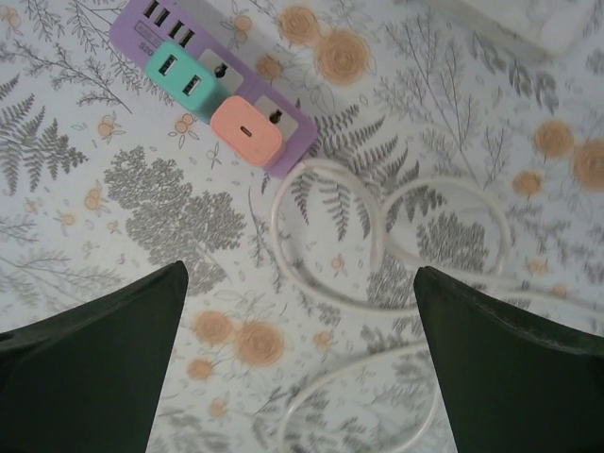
What's the sideways correction so the jaws line up with the purple socket strip seen at (147, 23)?
1. left: 10.7cm
2. right: 10.7cm
1

Check whether the teal plug seen at (176, 73) sits less than 30cm away from the jaw tips.
1. Yes
2. No
1

From the fingertips, how far forward (along the gripper axis) is the purple socket strip seen at (147, 23)?
1. 39.5cm
2. 18.9cm
2

